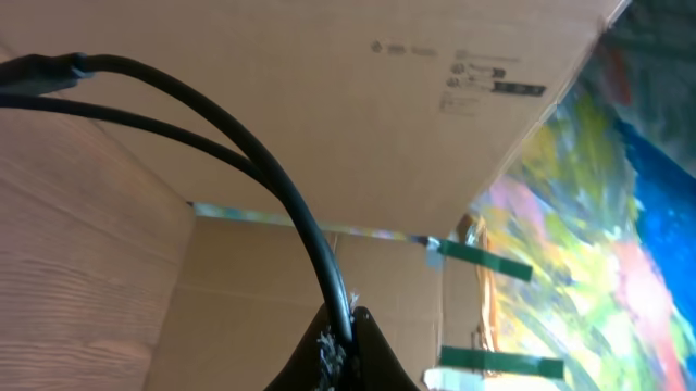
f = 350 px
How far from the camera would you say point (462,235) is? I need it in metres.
1.039 metres
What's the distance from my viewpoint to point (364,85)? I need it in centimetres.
47.7 centimetres
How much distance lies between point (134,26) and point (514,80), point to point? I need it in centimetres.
47.7 centimetres
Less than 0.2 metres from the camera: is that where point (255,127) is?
No
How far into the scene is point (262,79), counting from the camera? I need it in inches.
19.4 inches
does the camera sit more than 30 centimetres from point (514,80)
Yes
